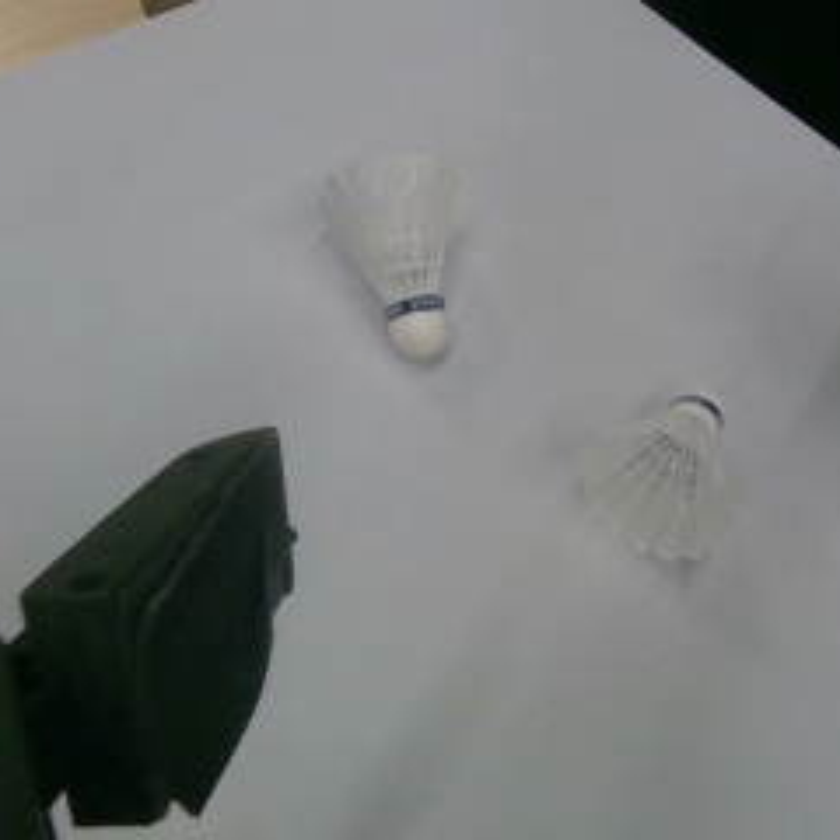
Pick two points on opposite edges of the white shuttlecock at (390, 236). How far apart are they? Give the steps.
Real size ≈ 7.3 cm
Endpoints: (390, 159), (390, 337)
Size in pixels = 337 - 159 = 178 px
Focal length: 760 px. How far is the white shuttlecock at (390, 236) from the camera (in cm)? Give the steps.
Distance from the camera = focal length × real size / size in pixels = 760 × 7.3 / 178 = 31.2 cm
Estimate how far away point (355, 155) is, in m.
0.377
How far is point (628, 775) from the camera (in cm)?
28.0
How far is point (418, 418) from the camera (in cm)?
32.2
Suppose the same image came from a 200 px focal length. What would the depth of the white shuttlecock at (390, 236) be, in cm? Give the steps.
Distance from the camera = focal length × real size / size in pixels = 200 × 7.3 / 178 = 8.2 cm
